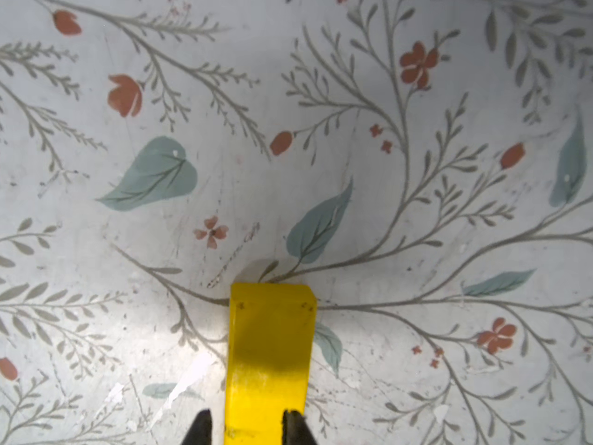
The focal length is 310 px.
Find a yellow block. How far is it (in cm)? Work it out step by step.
Location: (270, 310)
Opposite edges: (226, 402), (304, 406)
Size in the image = sqrt((304 - 226)**2 + (406 - 402)**2) = 78 px
Actual size ~ 2.8 cm
Distance = focal length * actual size / size in the image = 310 * 2.8 / 78 = 11.1 cm
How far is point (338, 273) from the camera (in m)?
0.120
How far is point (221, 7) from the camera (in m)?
0.097
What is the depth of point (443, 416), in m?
0.139
